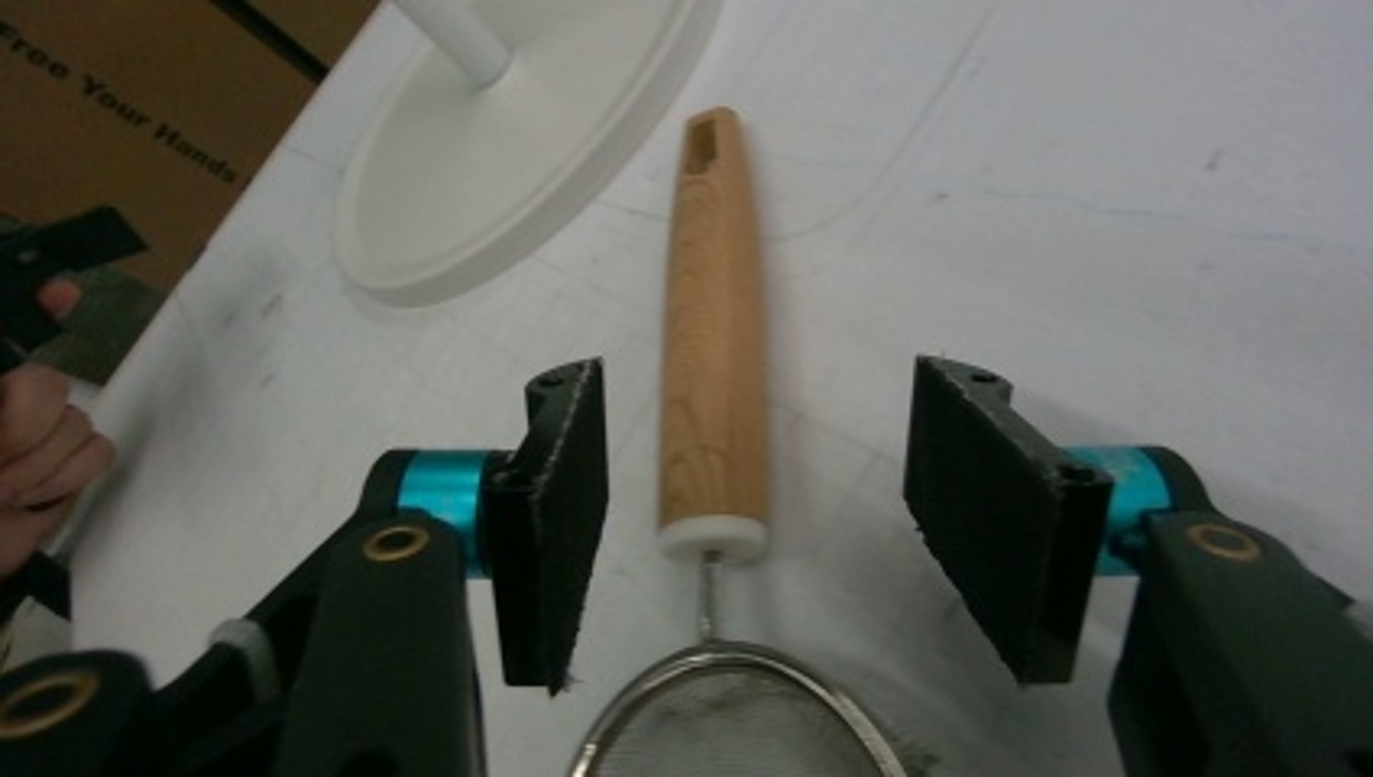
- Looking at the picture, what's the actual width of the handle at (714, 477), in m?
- 0.021 meters
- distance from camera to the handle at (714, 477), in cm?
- 13.3 centimeters
